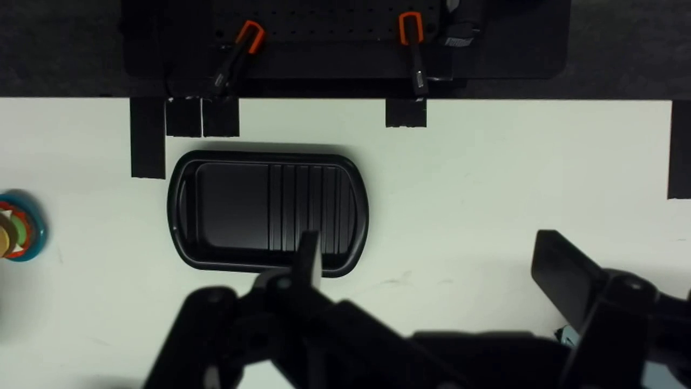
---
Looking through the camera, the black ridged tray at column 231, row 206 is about 524 mm away.
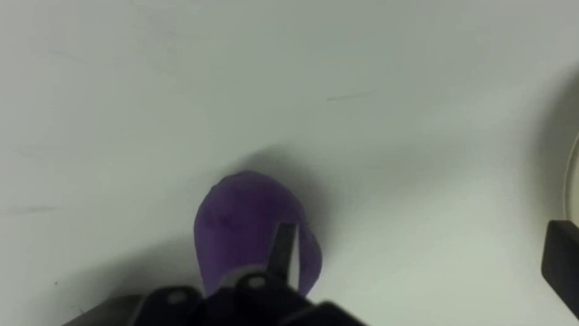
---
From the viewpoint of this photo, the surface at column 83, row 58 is 308 mm away.
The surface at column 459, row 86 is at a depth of 266 mm.
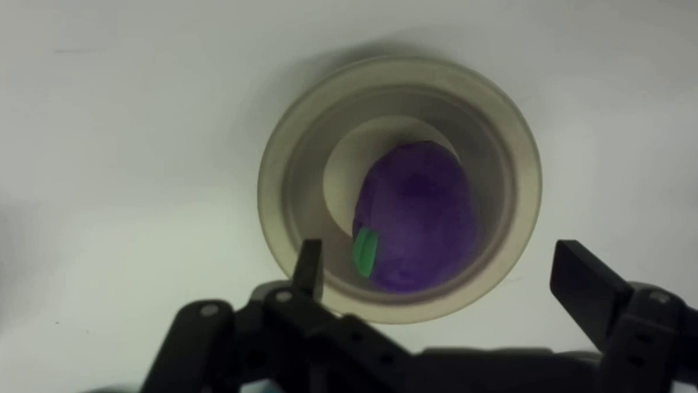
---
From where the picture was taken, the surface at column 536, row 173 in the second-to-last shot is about 263 mm away.
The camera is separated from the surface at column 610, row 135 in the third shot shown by 263 mm.
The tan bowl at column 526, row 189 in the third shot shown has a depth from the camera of 242 mm.
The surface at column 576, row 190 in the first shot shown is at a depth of 472 mm.
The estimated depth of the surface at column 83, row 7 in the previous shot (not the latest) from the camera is 305 mm.
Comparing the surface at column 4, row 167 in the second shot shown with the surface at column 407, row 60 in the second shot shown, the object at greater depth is the surface at column 4, row 167 in the second shot shown.
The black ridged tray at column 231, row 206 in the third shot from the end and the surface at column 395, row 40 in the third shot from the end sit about 299 mm from each other.
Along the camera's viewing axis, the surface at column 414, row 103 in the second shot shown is 272 mm out.
